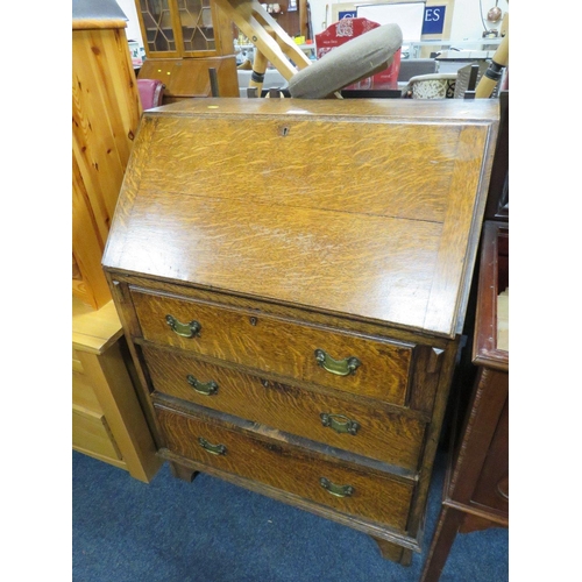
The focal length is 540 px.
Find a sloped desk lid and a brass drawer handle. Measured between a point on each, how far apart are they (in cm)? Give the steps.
Sloped desk lid: pixel (313, 204), depth: about 111.2 cm
Brass drawer handle: pixel (336, 363), depth: about 111.1 cm
Difference across the image: about 33.2 cm
Depth difference = 111.2 - 111.1 = 0.1 cm
Distance = sqrt(difference across the image^2 + depth difference^2) = sqrt(33.2^2 + 0.1^2) = 33.2 cm
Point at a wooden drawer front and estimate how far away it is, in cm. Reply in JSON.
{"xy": [279, 345], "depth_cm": 116.1}
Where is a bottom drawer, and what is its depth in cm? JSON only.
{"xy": [289, 468], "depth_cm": 140.9}
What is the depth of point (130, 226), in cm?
123.4
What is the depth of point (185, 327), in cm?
124.5
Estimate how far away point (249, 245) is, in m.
1.130
